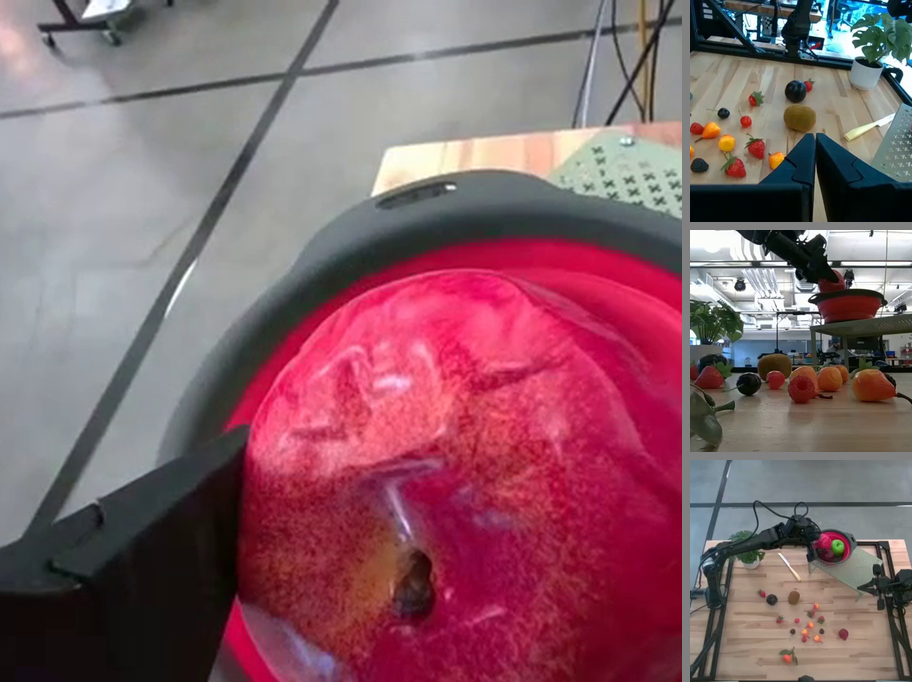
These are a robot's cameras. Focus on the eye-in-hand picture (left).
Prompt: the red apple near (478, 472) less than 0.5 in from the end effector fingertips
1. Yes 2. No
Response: 2.

